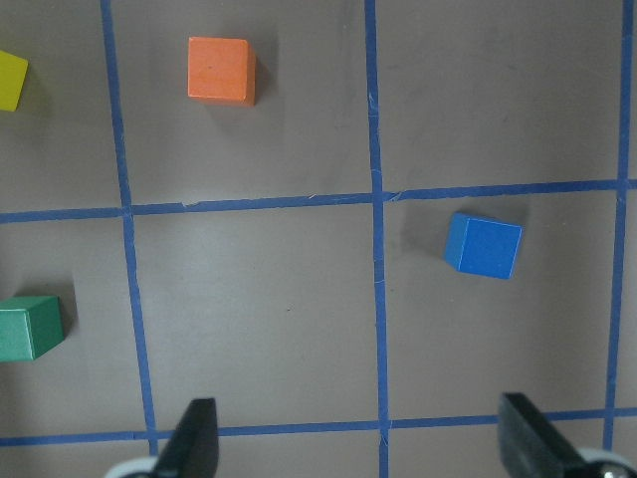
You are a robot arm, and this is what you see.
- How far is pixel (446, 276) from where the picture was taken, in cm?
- 45.7 centimeters
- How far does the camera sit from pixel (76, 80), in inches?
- 16.9 inches
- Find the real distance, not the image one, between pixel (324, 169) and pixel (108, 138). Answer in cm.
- 20.7 centimeters
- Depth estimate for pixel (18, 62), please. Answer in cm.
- 41.0 centimeters
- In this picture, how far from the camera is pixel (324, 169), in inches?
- 17.4 inches
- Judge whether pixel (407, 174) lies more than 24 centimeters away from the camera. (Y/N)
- Y
